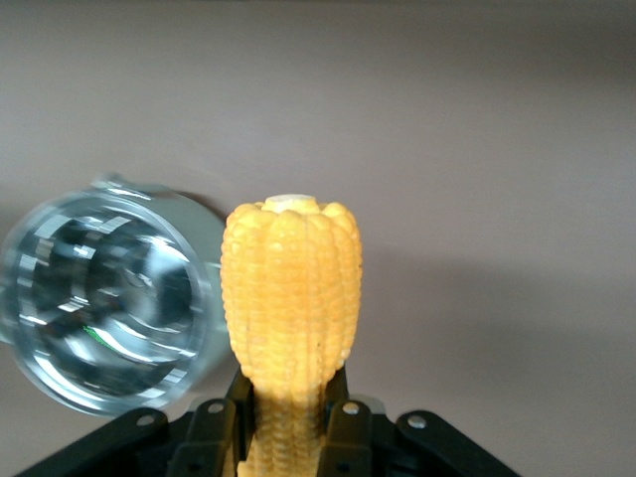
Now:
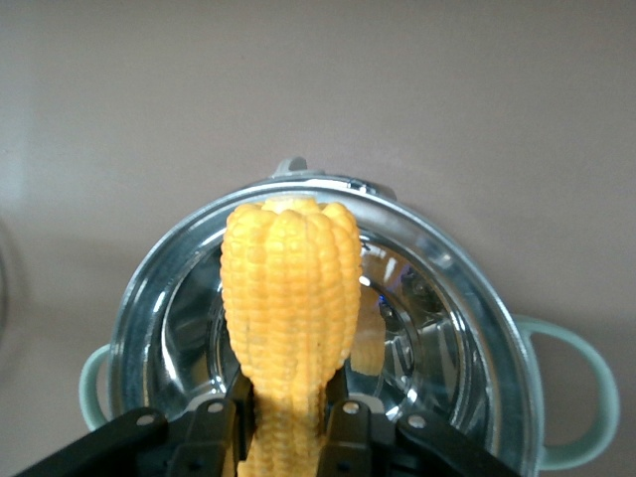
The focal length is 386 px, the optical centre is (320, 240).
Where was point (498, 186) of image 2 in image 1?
[258, 186]
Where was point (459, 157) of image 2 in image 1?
[236, 168]
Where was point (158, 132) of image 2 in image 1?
[41, 143]
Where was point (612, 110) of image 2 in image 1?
[318, 142]
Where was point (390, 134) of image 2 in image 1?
[195, 151]
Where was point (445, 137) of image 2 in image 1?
[228, 155]
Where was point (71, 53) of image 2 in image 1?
out of view
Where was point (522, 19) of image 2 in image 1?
[269, 81]
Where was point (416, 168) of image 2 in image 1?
[212, 174]
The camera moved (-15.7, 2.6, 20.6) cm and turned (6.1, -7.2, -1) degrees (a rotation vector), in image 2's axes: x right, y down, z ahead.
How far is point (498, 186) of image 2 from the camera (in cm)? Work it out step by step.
Same point in image 1: (258, 186)
Lens distortion: small
Corrected for the turn = (258, 186) rotated by (-6.1, 7.2, 1) degrees = (308, 227)
Parallax in x = 308 - 498 = -190 px
Pixels from centre = 308 - 320 = -12 px
Depth = (focal length · move right - pixels from centre · move ahead) / parallax = (386 · (-15.7) - (-12) · 20.6) / (-190) = (-6060.2 - (-247.2)) / (-190) = -5813 / (-190) = 30.6 cm
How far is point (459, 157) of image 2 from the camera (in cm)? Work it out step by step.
Same point in image 1: (236, 168)
Lens distortion: small
Corrected for the turn = (236, 168) rotated by (-6.1, 7.2, 1) degrees = (287, 210)
Parallax in x = 287 - 459 = -172 px
Pixels from centre = 287 - 320 = -33 px
Depth = (focal length · move right - pixels from centre · move ahead) / parallax = (386 · (-15.7) - (-33) · 20.6) / (-172) = (-6060.2 - (-679.8)) / (-172) = -5380.4 / (-172) = 31.3 cm
